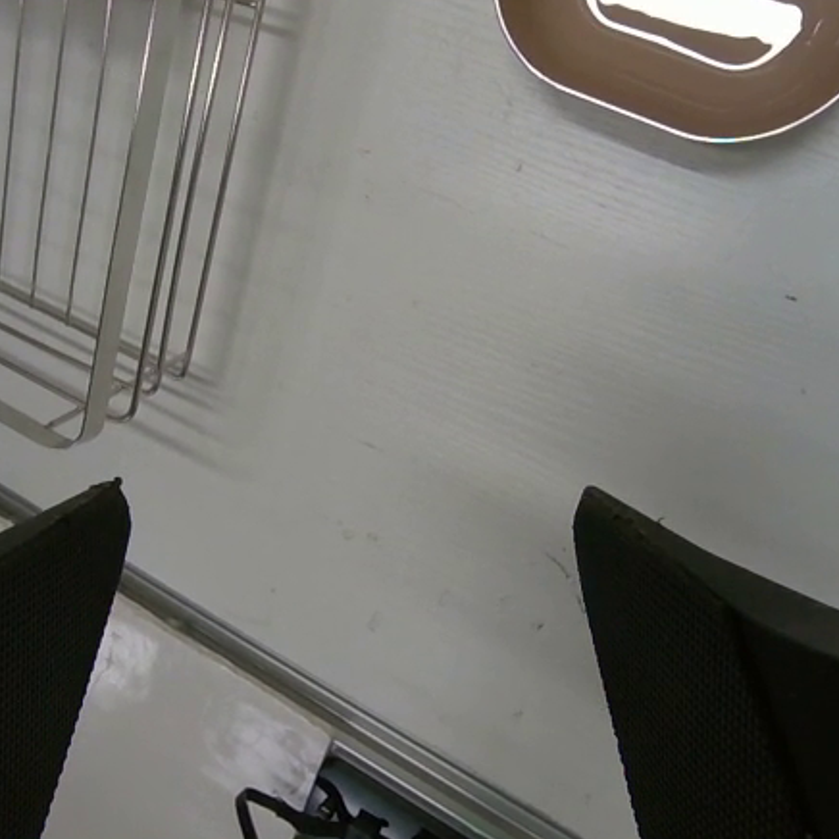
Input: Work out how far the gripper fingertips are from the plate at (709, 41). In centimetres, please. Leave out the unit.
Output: 25.6
